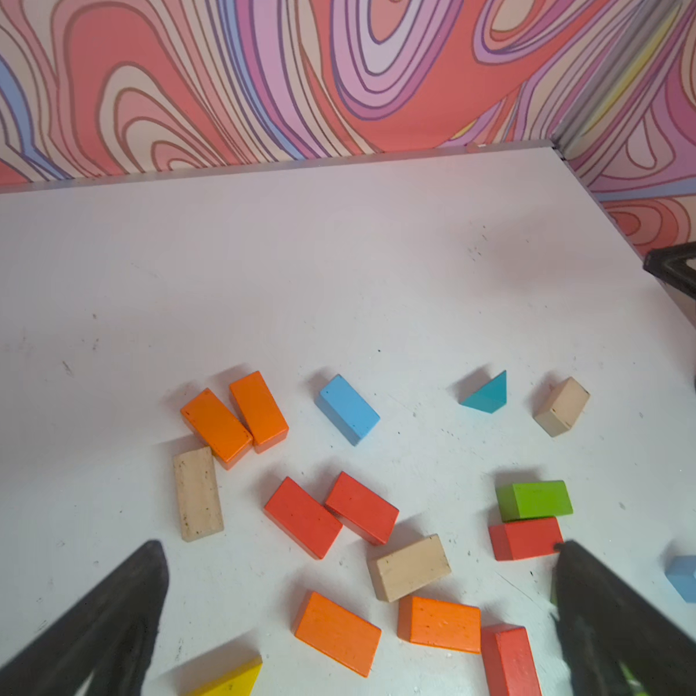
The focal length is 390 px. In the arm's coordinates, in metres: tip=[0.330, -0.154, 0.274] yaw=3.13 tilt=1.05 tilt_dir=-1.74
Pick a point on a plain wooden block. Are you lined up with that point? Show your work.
Plain wooden block: pixel (412, 566)
Going straight down, the gripper lands at: (270, 591)
Offset right in the image ≈ 0.108 m
Offset up in the image ≈ 0.015 m
Image right, in the arm's axes = (cos(yaw), sin(yaw)) = (cos(3.13), sin(3.13)) = (-1.000, 0.012)
Image up, in the arm's axes = (-sin(yaw), cos(yaw)) = (-0.012, -1.000)
Move = offset right · image right + offset up · image up = 0.108 · (-1.000, 0.012) + 0.015 · (-0.012, -1.000) = (-0.108, -0.014) m
Goal = tip + move = (0.330, -0.154) + (-0.108, -0.014) = (0.222, -0.168) m
Length of the move = √((-0.108)² + (-0.014)²) = 0.109 m
Lined up (within 0.02 m)? 0.109 ≥ 0.02, so no
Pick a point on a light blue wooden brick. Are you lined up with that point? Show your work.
Light blue wooden brick: pixel (347, 409)
Going straight down, the gripper lands at: (270, 591)
Offset right in the image ≈ 0.054 m
Offset up in the image ≈ 0.137 m
Image right, in the arm's axes = (cos(yaw), sin(yaw)) = (cos(3.13), sin(3.13)) = (-1.000, 0.012)
Image up, in the arm's axes = (-sin(yaw), cos(yaw)) = (-0.012, -1.000)
Move = offset right · image right + offset up · image up = 0.054 · (-1.000, 0.012) + 0.137 · (-0.012, -1.000) = (-0.056, -0.136) m
Goal = tip + move = (0.330, -0.154) + (-0.056, -0.136) = (0.274, -0.290) m
Length of the move = √((-0.056)² + (-0.136)²) = 0.147 m
Lined up (within 0.02 m)? 0.147 ≥ 0.02, so no
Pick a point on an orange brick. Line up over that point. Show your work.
Orange brick: pixel (331, 629)
Going straight down, the gripper lands at: (270, 591)
Offset right in the image ≈ 0.043 m
Offset up in the image ≈ -0.022 m
Image right, in the arm's axes = (cos(yaw), sin(yaw)) = (cos(3.13), sin(3.13)) = (-1.000, 0.012)
Image up, in the arm's axes = (-sin(yaw), cos(yaw)) = (-0.012, -1.000)
Move = offset right · image right + offset up · image up = 0.043 · (-1.000, 0.012) + (-0.022) · (-0.012, -1.000) = (-0.043, 0.023) m
Goal = tip + move = (0.330, -0.154) + (-0.043, 0.023) = (0.287, -0.131) m
Length of the move = √((-0.043)² + 0.023²) = 0.049 m
Lined up to begin with (within 0.02 m)? 0.049 ≥ 0.02, so no
